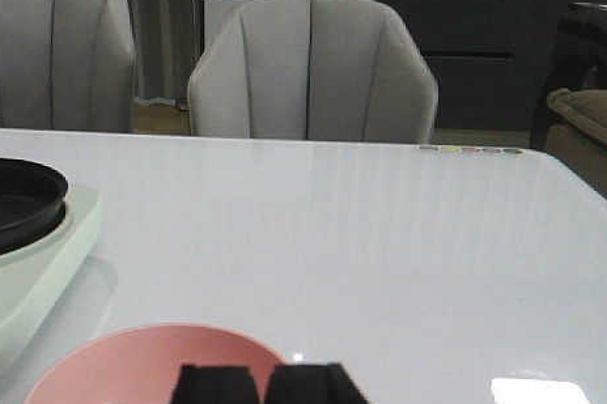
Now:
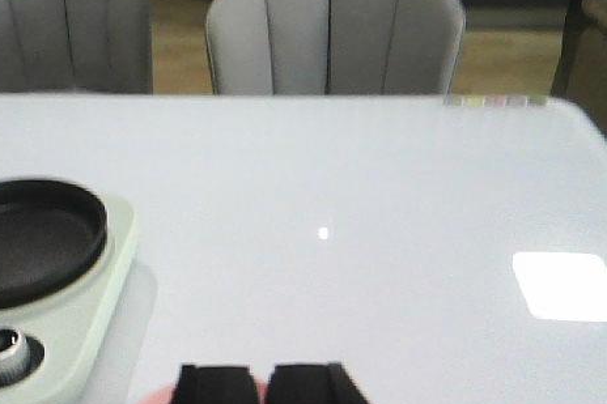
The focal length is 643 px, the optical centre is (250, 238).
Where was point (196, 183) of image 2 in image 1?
[169, 197]
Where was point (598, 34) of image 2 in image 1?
[565, 128]
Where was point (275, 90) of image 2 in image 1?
hidden
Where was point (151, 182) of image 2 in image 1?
[120, 194]
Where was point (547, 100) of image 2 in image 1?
[524, 151]
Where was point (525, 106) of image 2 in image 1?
[502, 154]
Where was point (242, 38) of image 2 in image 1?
[223, 105]
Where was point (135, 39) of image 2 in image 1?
[117, 112]
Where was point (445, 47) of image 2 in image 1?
[421, 119]
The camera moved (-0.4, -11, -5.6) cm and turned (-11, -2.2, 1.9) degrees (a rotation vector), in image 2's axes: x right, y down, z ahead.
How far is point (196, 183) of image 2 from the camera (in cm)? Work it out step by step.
Same point in image 1: (169, 197)
Lens distortion: small
Without the rotation = (169, 197) rotated by (11, 2.2, -1.9) degrees = (188, 73)
Shift in y = 73 − 183 = -110 px
Pixels from centre = 73 − 238 = -165 px
Depth = (focal length × move down − pixels from centre × move ahead) / shift = (643 × (-11) − (-165) × (-5.6)) / (-110) = (-7073 − 924) / (-110) = -7997 / (-110) = 72.7 cm
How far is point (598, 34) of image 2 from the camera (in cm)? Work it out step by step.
Same point in image 1: (565, 128)
Lens distortion: small
Without the rotation = (565, 128) rotated by (11, 2.2, -1.9) degrees = (609, -21)
Shift in y = -21 − 34 = -55 px
Pixels from centre = -21 − 238 = -259 px
Depth = (focal length × move down − pixels from centre × move ahead) / shift = (643 × (-11) − (-259) × (-5.6)) / (-55) = (-7073 − 1450.4) / (-55) = -8523.4 / (-55) = 155.0 cm
